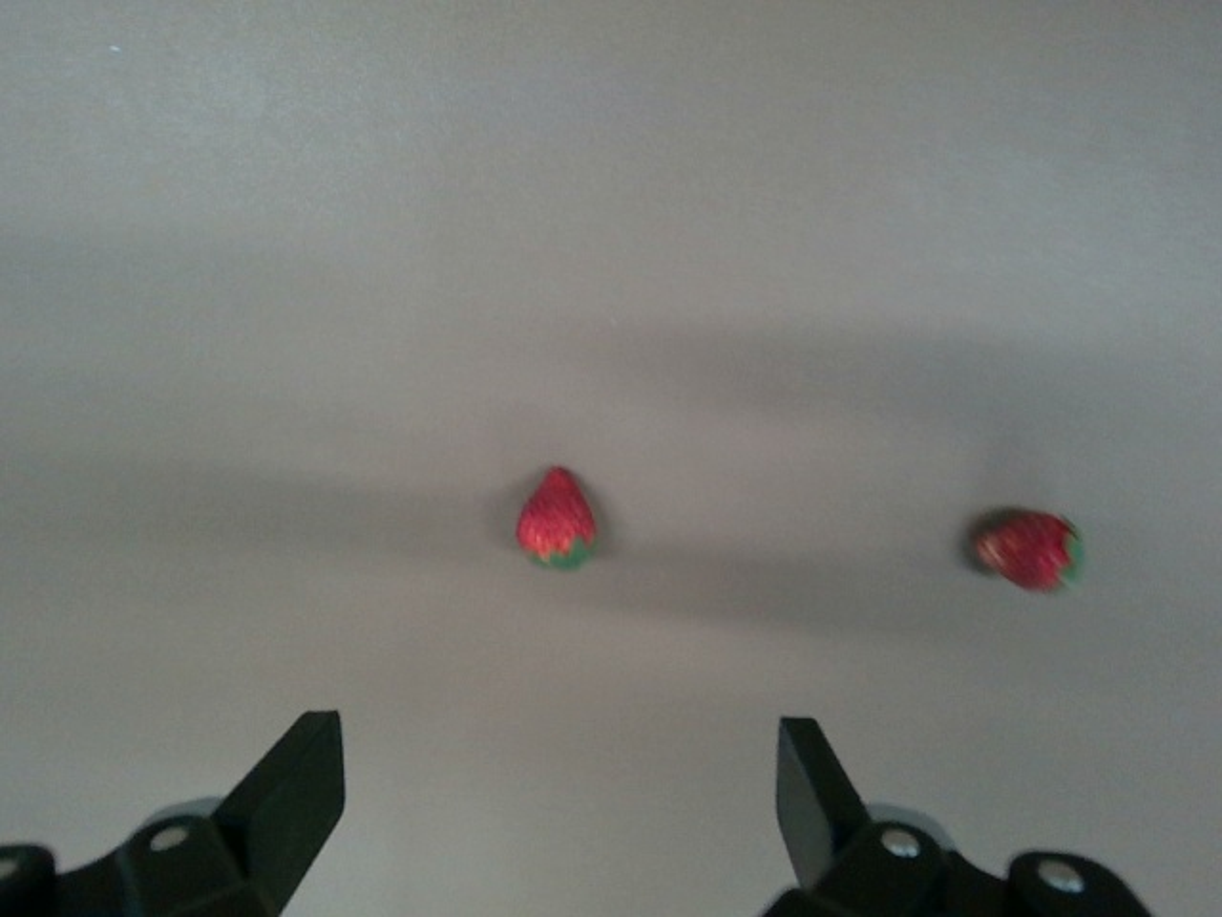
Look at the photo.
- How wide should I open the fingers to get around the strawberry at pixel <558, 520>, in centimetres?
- 3.0 cm
